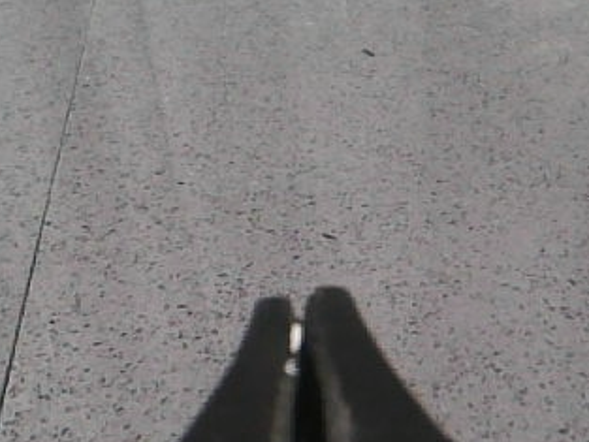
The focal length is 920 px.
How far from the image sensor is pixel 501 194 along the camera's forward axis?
0.422 m

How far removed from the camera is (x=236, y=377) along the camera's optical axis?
0.306 ft

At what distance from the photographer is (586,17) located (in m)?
0.571

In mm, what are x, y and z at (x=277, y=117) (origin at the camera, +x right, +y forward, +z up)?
(-9, 479, 54)

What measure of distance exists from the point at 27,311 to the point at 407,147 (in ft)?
0.640

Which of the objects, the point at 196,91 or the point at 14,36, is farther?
the point at 14,36

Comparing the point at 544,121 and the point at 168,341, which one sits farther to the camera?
the point at 544,121

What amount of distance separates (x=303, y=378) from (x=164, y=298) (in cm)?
28.3

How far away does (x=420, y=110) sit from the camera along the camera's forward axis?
1.584 feet

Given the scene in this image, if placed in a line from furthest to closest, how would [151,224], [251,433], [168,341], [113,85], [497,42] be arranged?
[497,42] → [113,85] → [151,224] → [168,341] → [251,433]

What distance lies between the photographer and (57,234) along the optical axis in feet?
1.327

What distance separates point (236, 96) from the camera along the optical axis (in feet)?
1.634

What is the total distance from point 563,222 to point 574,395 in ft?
0.324

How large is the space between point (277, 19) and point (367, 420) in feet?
1.682

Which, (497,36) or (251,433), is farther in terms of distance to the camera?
(497,36)

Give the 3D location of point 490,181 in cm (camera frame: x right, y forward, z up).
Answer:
(9.1, 43.1, 1.8)

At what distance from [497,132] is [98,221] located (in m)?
0.201

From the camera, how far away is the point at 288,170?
1.443ft

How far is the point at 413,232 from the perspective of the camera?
0.402m

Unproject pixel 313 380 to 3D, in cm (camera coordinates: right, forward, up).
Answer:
(0.2, 9.3, -1.5)

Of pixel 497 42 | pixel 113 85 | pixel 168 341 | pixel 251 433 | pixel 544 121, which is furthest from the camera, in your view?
pixel 497 42

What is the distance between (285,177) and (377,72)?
11.6cm

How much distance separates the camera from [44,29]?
56.8cm
